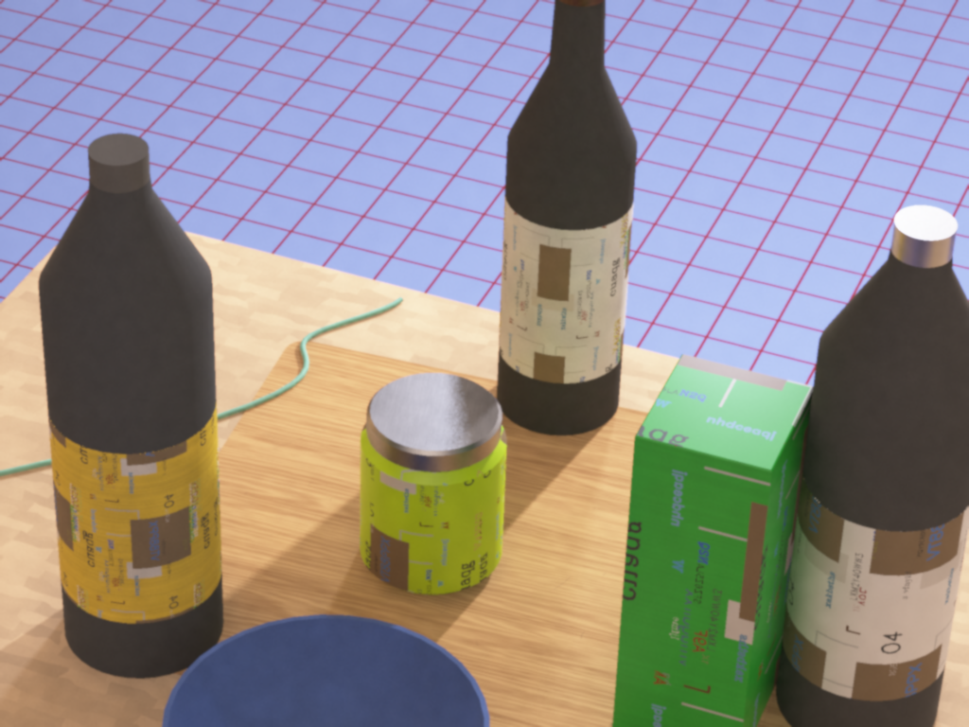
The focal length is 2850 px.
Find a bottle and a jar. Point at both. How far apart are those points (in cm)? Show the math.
Bottle: at (132, 425), depth ≈ 144.6 cm
Jar: at (432, 484), depth ≈ 155.7 cm
Difference in the image plane ≈ 15.4 cm
Depth difference = 155.7 − 144.6 = 11.1 cm
Total distance = √(difference in the image plane² + depth difference²) = √(15.4² + 11.1²) = 19.0 cm
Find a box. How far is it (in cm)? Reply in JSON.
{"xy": [710, 547], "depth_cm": 142.9}
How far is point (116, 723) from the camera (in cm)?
152.0
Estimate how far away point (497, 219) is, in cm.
313.1
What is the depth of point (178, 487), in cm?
148.1
